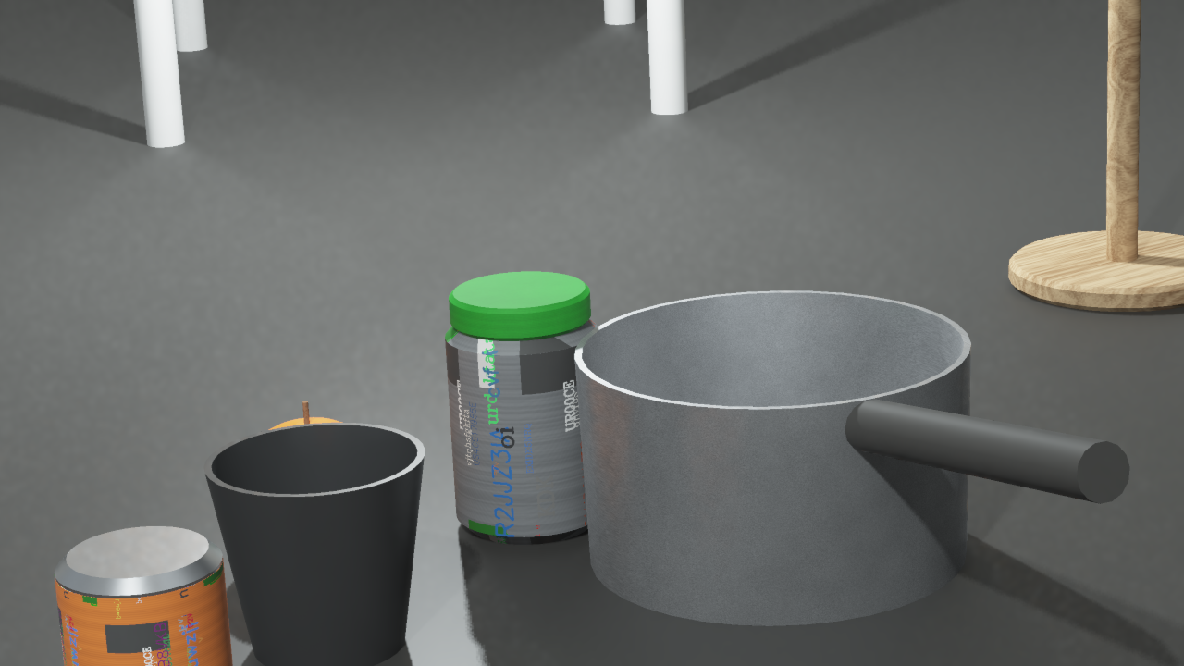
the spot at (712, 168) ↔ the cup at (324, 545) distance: 34.1 inches
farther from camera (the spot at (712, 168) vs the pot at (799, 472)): the spot at (712, 168)
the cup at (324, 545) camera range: 42.4 inches
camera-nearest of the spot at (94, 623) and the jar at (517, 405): the spot at (94, 623)
